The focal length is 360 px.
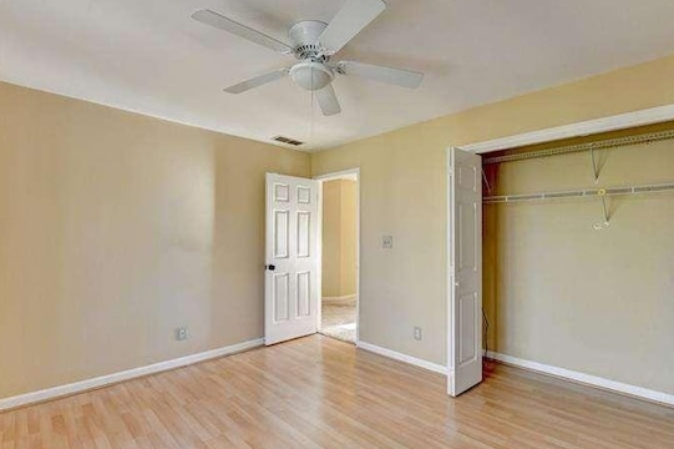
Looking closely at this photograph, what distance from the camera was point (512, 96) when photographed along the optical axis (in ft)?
9.75

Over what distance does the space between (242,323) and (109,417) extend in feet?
5.44

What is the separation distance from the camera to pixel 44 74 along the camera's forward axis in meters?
2.79

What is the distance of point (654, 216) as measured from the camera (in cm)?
274

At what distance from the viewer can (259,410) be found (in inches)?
109

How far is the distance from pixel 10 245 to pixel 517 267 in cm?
435

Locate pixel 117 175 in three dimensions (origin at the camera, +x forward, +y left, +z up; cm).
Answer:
(345, 197, 44)

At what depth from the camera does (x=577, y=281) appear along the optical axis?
124 inches

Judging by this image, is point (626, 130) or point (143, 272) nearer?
point (626, 130)

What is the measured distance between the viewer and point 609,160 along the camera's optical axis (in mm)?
2978

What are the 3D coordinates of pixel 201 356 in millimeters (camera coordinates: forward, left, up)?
(3919, 1419, -1390)

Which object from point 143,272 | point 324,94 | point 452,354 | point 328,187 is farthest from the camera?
point 328,187

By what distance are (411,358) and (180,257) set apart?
8.54ft

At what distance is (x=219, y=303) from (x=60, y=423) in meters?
1.67

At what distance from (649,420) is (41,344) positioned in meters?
4.63

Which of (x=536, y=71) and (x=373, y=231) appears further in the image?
(x=373, y=231)

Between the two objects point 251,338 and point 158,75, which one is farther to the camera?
point 251,338

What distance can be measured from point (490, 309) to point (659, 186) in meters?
1.82

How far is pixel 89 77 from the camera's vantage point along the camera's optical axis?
111 inches

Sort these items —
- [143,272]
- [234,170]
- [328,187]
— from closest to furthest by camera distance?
[143,272]
[234,170]
[328,187]

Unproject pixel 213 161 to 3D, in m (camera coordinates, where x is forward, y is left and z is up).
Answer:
(4.09, 1.33, 0.68)

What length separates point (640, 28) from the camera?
6.41 feet

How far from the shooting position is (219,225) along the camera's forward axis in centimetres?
414
